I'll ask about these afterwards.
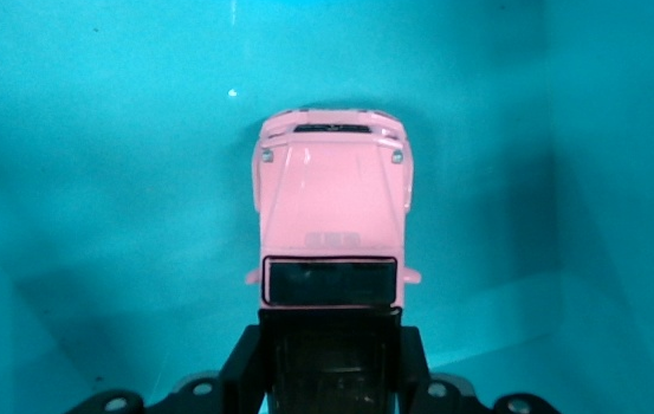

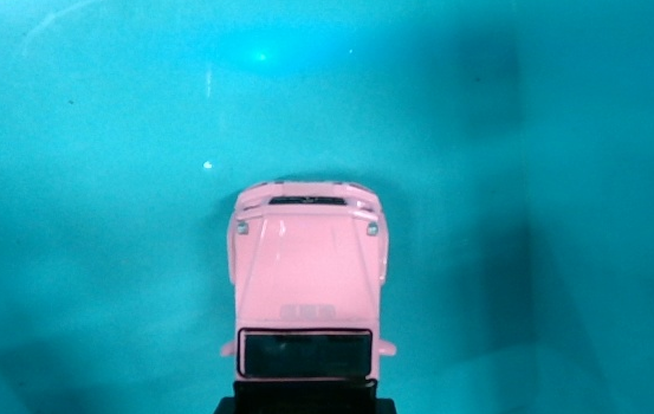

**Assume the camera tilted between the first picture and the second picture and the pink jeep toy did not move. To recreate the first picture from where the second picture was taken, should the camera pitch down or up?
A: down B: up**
A

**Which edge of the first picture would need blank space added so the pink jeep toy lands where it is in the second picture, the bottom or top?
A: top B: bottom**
A

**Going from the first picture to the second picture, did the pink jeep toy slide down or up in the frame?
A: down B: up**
A

